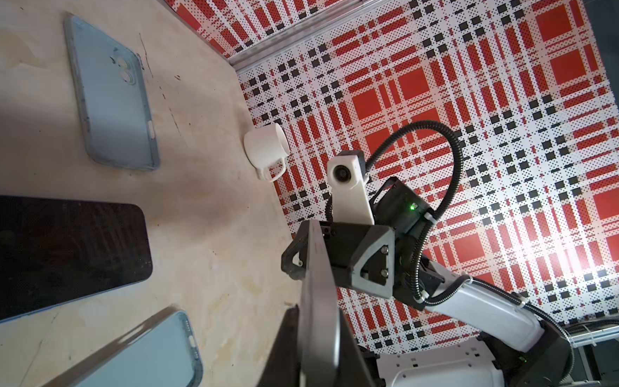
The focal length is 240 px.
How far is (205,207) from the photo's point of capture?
0.36m

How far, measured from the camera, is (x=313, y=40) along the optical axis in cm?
70.1

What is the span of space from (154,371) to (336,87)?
694 mm

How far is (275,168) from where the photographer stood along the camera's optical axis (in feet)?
2.48

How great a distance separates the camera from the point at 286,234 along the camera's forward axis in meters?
0.66

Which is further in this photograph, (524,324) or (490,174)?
(490,174)

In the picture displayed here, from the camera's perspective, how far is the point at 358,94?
69.2cm

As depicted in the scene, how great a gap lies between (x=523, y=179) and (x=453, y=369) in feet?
1.73

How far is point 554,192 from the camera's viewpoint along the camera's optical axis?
0.63 metres

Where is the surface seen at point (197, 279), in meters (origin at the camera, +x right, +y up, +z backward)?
(-0.139, -0.099, -0.301)

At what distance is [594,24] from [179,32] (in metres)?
1.03

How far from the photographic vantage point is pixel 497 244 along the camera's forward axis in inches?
26.27

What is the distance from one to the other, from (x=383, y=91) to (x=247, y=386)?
0.70 meters

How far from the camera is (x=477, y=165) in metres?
0.66

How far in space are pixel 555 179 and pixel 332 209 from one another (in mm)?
729

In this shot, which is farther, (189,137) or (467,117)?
(467,117)

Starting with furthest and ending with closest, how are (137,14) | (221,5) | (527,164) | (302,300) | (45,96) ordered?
(527,164) > (221,5) > (137,14) > (45,96) > (302,300)

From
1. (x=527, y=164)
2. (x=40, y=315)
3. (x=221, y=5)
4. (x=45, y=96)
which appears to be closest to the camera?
(x=40, y=315)

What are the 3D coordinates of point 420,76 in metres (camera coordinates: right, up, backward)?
(0.316, 0.312, -0.661)

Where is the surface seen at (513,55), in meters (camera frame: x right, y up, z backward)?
(0.552, 0.349, -0.618)

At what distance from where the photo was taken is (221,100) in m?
0.53

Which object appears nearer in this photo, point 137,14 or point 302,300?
point 302,300

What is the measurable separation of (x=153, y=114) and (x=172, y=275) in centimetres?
19.6
